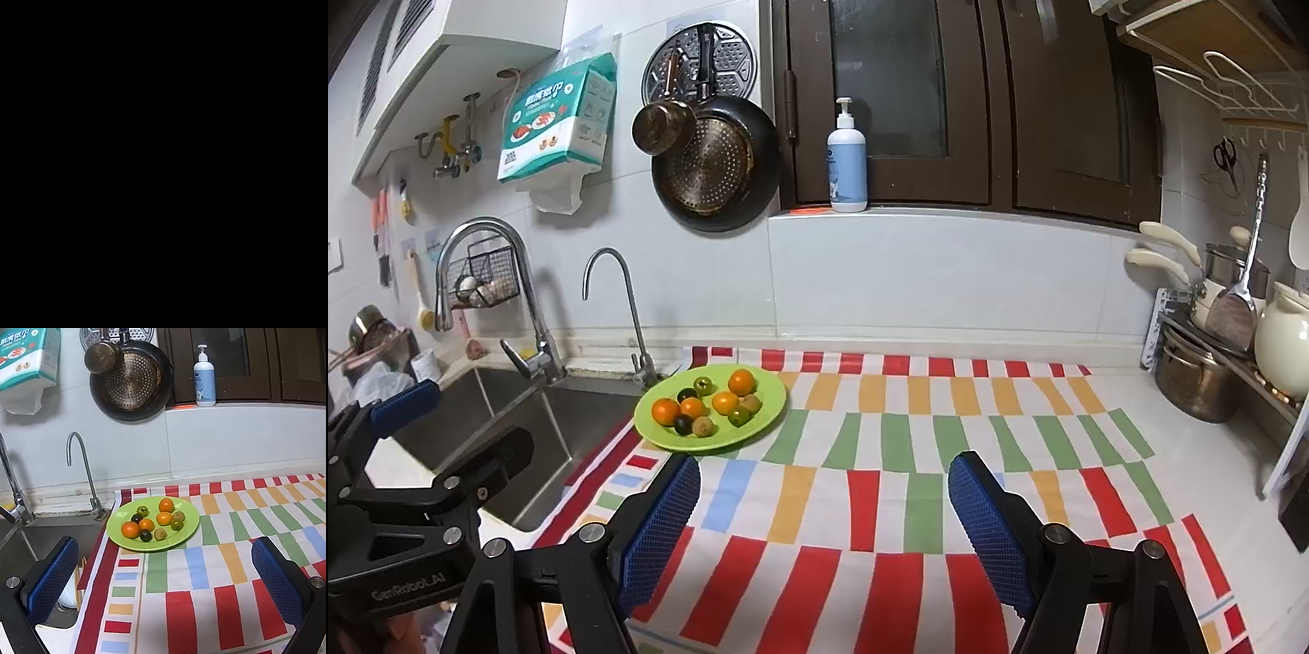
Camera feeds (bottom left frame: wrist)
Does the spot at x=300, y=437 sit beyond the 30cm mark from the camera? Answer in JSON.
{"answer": true}
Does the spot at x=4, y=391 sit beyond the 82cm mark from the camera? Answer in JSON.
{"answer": false}
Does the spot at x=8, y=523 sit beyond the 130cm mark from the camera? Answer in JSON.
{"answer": false}
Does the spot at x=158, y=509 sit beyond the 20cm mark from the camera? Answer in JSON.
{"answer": true}
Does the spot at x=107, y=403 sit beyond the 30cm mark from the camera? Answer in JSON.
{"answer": true}
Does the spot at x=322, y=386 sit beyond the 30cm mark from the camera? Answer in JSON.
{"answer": true}
